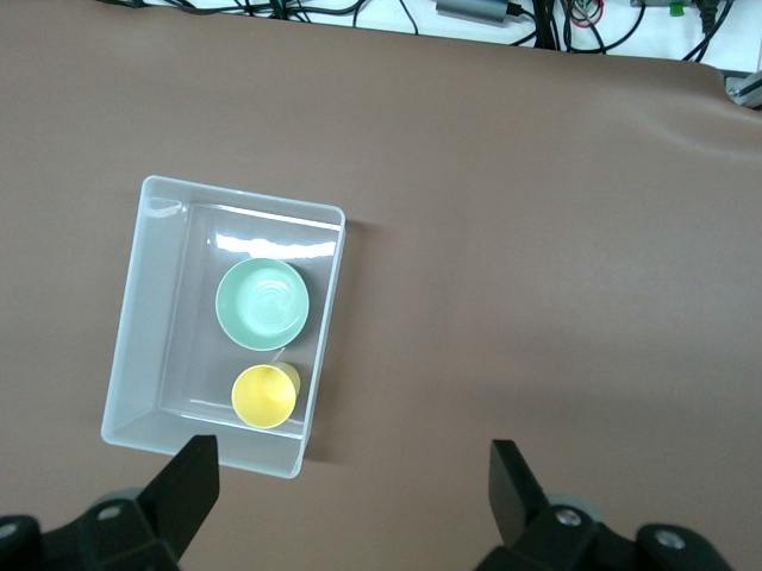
breadth of the cup at 266,391 (inches) = 3.1
depth of the cup at 266,391 (inches) = 22.9
